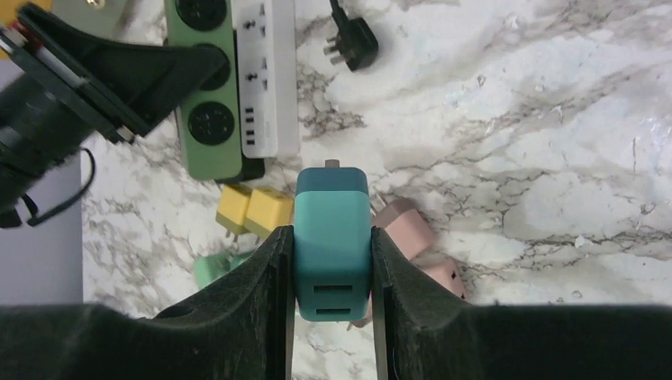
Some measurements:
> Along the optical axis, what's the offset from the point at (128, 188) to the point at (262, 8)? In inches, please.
-8.6 inches
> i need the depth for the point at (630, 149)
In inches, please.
9.4 inches
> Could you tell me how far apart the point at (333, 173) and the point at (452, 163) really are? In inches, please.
7.2 inches
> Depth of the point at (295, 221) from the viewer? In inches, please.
5.4 inches
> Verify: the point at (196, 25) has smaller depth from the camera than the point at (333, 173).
nope
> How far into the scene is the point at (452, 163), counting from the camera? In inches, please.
12.0 inches
